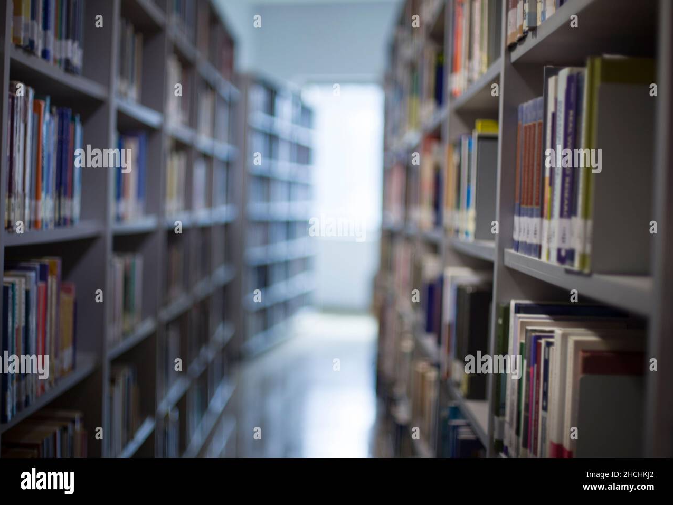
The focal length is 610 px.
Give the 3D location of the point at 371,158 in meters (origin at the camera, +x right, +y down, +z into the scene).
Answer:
(0.46, -1.22, 8.02)

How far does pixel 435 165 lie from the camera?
2.37 metres

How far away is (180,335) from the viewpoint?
10.1 ft

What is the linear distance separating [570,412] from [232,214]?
3.98 meters

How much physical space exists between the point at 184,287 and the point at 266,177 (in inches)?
112

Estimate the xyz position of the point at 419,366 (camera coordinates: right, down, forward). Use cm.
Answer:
(35, 47, 256)

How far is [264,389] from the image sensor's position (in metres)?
4.56

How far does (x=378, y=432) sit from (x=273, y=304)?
8.97 feet

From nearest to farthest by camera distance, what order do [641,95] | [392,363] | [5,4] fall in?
1. [641,95]
2. [5,4]
3. [392,363]

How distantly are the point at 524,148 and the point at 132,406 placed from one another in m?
1.75

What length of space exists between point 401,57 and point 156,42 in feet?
4.97

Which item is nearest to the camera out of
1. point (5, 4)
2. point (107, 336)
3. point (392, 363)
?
point (5, 4)

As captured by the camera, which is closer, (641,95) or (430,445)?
(641,95)

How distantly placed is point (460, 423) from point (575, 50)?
1088mm

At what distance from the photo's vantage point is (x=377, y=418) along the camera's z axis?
3.90m

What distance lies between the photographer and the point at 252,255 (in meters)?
5.48

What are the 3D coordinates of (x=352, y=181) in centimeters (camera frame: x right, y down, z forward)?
(21, -92, 802)

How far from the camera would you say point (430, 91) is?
246 centimetres

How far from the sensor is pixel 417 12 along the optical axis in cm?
281

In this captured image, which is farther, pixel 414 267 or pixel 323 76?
pixel 323 76

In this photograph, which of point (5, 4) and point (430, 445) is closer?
point (5, 4)

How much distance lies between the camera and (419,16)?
272 centimetres

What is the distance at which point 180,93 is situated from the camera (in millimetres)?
2841
